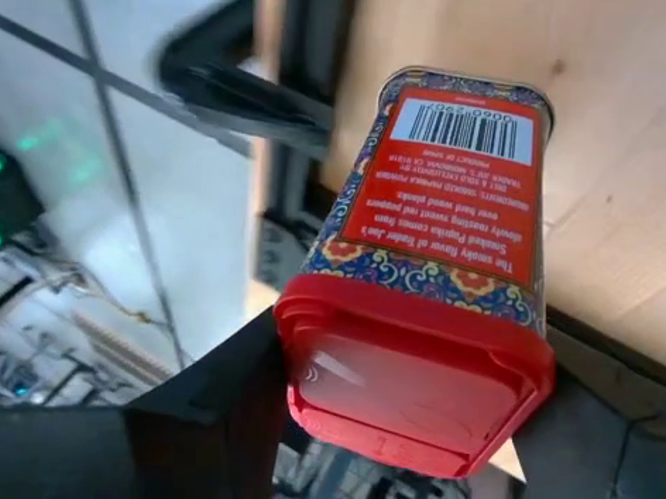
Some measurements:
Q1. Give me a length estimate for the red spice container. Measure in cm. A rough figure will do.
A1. 10 centimetres

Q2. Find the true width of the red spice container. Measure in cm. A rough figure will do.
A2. 4 centimetres

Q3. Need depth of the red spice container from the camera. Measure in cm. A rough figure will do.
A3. 7 centimetres

